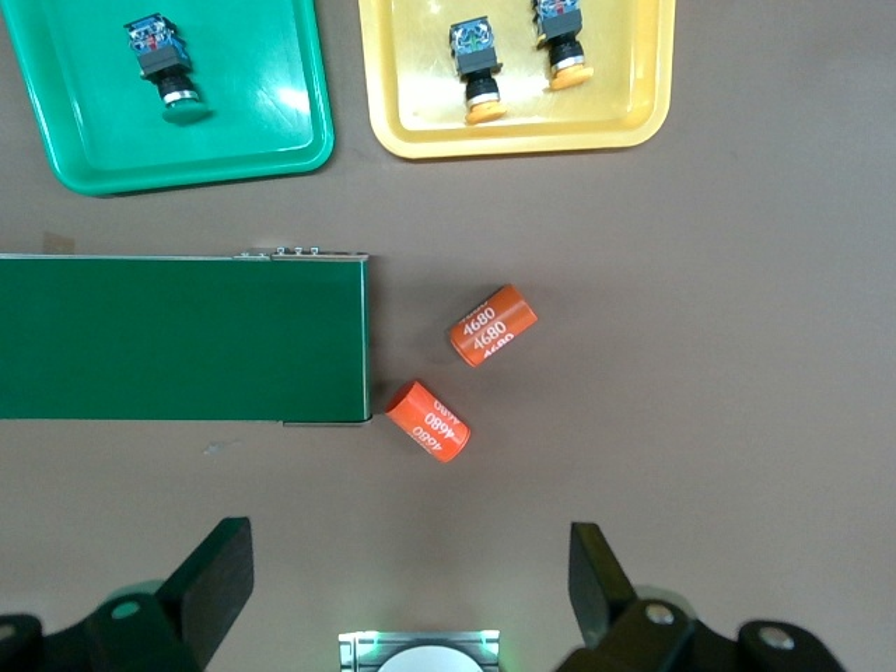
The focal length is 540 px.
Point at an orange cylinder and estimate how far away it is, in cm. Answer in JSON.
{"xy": [501, 315], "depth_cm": 51.9}
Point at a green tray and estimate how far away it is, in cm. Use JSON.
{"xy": [109, 143], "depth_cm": 49.5}
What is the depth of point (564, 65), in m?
0.47
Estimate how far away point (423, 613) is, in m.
0.65
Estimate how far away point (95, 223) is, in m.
0.52
